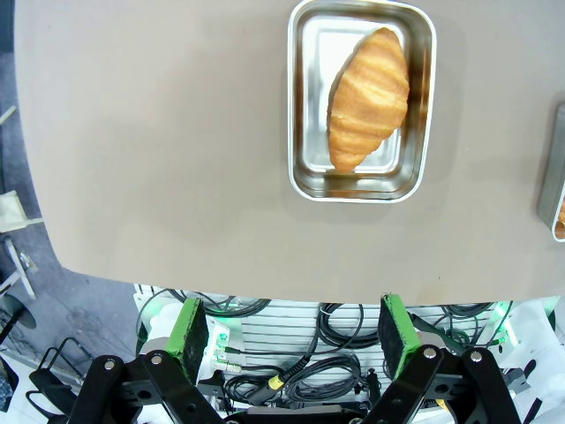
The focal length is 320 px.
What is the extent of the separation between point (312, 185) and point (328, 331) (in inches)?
16.44

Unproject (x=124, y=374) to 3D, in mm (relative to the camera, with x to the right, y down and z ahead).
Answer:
(-50, 50, 84)

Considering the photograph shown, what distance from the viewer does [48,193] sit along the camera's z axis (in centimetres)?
38.3

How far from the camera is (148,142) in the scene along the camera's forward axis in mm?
341

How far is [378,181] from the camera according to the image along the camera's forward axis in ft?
1.10

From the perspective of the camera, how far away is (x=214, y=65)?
297 millimetres

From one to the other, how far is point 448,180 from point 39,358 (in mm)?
3617

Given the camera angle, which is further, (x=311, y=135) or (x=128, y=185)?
(x=128, y=185)

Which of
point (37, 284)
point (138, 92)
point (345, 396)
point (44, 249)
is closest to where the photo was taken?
point (138, 92)

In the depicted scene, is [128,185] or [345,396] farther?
[345,396]

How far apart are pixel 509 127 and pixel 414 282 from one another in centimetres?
23.9

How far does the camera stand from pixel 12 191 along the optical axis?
139.6 cm

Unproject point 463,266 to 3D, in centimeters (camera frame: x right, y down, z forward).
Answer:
(25.1, 6.9, 39.3)

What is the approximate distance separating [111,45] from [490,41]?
1.364 feet

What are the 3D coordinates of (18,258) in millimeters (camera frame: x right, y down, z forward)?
(-1835, 292, 1681)

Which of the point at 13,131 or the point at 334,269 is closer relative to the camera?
the point at 334,269

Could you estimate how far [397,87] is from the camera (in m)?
0.25

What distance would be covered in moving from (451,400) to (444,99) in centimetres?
30.1

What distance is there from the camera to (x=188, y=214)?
1.254 feet

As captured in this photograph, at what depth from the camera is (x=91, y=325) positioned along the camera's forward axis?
1896 millimetres

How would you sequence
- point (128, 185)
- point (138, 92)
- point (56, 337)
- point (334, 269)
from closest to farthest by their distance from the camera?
1. point (138, 92)
2. point (128, 185)
3. point (334, 269)
4. point (56, 337)

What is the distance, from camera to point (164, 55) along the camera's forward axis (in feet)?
0.96

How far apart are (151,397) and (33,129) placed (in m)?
0.43
